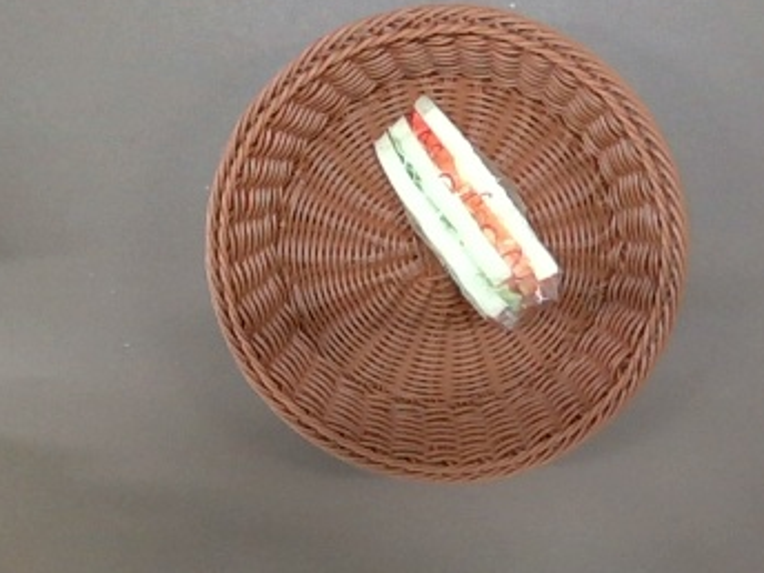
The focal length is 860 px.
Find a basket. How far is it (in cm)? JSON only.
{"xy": [345, 320], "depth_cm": 58.2}
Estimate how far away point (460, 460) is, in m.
0.568
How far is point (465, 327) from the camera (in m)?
0.582
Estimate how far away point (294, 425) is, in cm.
55.7
